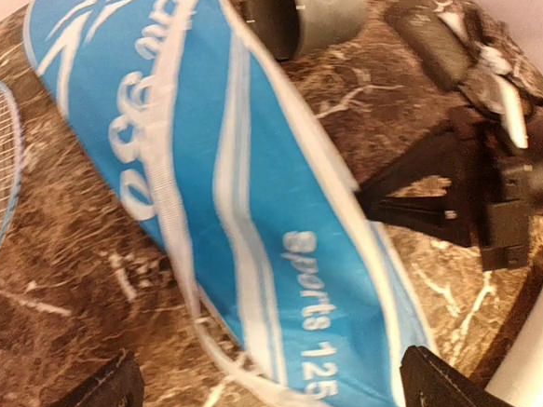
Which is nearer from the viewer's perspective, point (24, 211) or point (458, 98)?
point (24, 211)

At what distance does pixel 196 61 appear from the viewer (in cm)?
21.2

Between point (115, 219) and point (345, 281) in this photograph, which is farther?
point (115, 219)

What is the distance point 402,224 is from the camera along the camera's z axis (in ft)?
0.610

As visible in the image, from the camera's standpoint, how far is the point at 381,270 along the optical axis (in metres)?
0.161

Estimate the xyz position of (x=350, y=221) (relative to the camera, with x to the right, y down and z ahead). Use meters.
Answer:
(0.043, 0.010, 0.169)

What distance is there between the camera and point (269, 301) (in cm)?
18.7

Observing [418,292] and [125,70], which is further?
[418,292]

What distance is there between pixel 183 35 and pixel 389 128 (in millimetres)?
205

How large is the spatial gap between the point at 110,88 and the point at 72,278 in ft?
0.481

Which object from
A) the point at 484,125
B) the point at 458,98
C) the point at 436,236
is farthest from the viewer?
the point at 458,98

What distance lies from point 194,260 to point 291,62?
0.710 feet

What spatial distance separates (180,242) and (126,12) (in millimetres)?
232

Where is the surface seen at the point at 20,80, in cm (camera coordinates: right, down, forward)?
(-26.3, -12.9, 24.5)

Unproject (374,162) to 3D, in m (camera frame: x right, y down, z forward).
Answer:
(0.093, -0.037, 0.275)

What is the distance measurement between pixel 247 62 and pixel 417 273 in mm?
217

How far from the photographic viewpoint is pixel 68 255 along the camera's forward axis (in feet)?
0.691

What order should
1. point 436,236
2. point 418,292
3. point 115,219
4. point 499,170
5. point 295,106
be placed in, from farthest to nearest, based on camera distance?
point 418,292 → point 115,219 → point 295,106 → point 436,236 → point 499,170

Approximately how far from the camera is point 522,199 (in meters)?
0.114

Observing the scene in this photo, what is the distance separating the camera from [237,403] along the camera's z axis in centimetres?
20.0

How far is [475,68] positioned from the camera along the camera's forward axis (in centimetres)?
12.6

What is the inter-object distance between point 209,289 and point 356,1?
0.262 meters

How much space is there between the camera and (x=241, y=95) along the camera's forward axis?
19.8 cm
